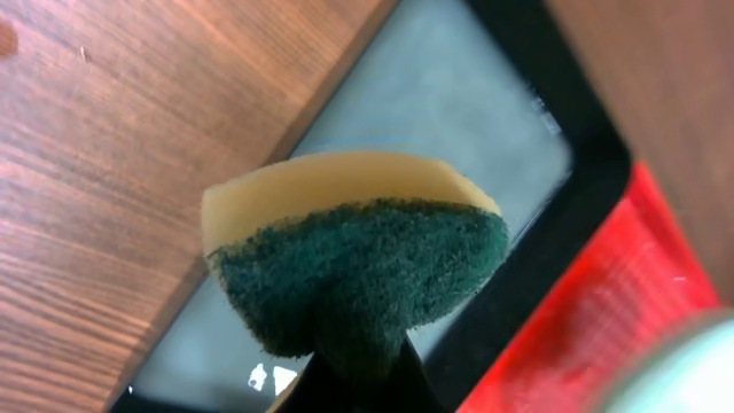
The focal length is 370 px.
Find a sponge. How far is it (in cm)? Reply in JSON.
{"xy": [342, 270], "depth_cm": 7.1}
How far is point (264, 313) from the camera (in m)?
0.072
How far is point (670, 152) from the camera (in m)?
0.304
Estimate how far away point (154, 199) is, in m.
0.160
